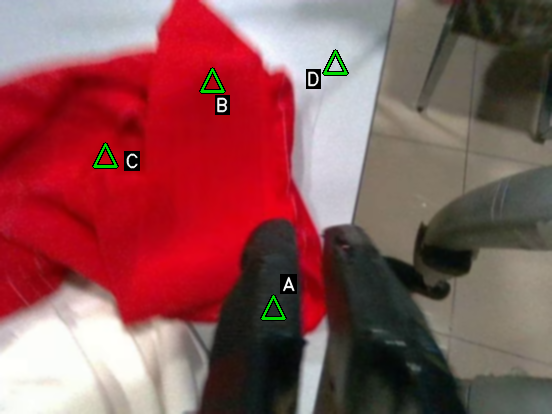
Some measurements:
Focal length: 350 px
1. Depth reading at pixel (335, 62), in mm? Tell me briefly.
Roughly 279 mm from the viewpoint.
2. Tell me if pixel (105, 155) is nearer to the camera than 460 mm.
Yes.
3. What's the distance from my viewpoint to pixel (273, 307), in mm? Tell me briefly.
Roughly 61 mm.
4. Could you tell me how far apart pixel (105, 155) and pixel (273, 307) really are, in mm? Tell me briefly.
It's about 176 mm.
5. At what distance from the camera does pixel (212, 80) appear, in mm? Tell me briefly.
Depth: 220 mm.
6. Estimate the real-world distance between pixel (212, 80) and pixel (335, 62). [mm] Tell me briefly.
Just about 113 mm.
